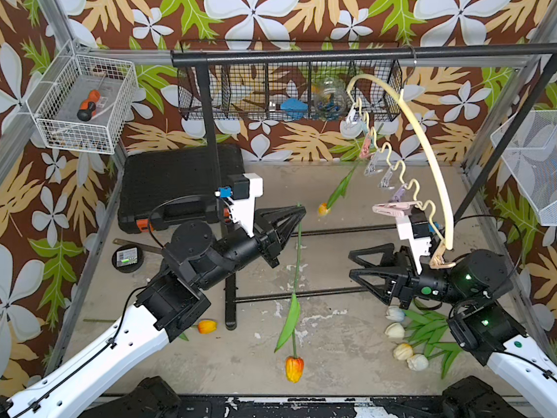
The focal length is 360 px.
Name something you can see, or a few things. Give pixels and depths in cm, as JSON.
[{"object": "black plastic tool case", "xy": [146, 200], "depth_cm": 102.7}, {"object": "white wire basket", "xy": [83, 103], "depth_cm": 81.5}, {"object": "blue object in basket", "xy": [293, 107], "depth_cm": 96.5}, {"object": "clear plastic jar", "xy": [331, 101], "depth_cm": 98.9}, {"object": "red black screwdriver", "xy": [87, 109], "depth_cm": 81.3}, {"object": "round black digital scale", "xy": [131, 258], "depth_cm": 97.6}]
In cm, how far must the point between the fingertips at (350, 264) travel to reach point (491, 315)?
22.9
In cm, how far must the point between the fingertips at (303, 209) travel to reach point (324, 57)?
23.8
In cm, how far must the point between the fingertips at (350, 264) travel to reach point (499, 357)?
24.7
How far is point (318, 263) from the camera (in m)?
0.997
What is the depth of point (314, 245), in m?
1.036
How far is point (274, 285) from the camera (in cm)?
95.2
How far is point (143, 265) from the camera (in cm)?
99.2
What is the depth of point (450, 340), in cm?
86.4
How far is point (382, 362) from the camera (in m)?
0.838
